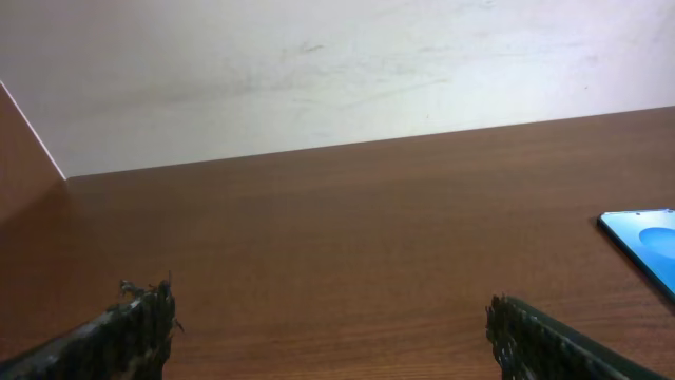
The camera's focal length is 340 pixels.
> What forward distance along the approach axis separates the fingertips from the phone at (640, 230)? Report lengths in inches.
8.4 inches ahead.
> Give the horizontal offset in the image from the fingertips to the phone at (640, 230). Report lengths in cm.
Close to 29.8 centimetres right.
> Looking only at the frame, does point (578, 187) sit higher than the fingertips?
Yes.
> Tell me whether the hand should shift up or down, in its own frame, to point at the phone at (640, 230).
Shift down.
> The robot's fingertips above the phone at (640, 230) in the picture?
No.
